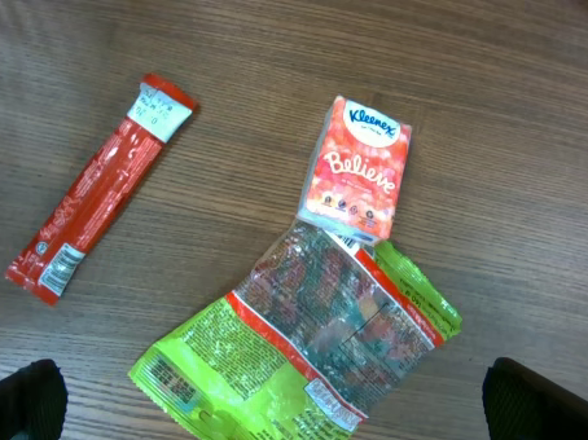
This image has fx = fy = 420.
- How far should the hand move laterally to line up with the red stick packet at (40, 269)? Round it. Say it as you would aloud.
- fourteen centimetres to the left
- Along the approach vector, what's the offset from the TCP to the red stick packet at (40, 269)? Round it. Say it as you would aloud.
- fourteen centimetres
